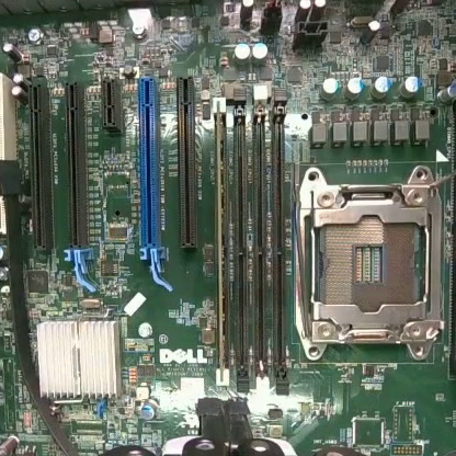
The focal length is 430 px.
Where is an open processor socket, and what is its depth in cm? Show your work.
Position in the image: (369, 257)
Opposite edges: (367, 186), (369, 344)
Size in pixels = √((369 − 367)² + (344 − 186)²) = 158 px
True size ≈ 8.3 cm
Distance from the camera = focal length × true size / size in pixels = 430 × 8.3 / 158 = 22.6 cm
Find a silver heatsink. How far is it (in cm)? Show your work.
Position in the image: (80, 358)
Opposite edges: (38, 360), (121, 357)
Size in pixels = √((121 − 38)² + (360 − 357)²) = 83 px
True size ≈ 4.6 cm
Distance from the camera = focal length × true size / size in pixels = 430 × 4.6 / 83 = 23.8 cm
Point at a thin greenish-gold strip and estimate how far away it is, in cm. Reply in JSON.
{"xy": [221, 241], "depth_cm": 23.4}
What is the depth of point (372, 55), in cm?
22.5
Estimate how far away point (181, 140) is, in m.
0.230
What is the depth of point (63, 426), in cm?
24.8
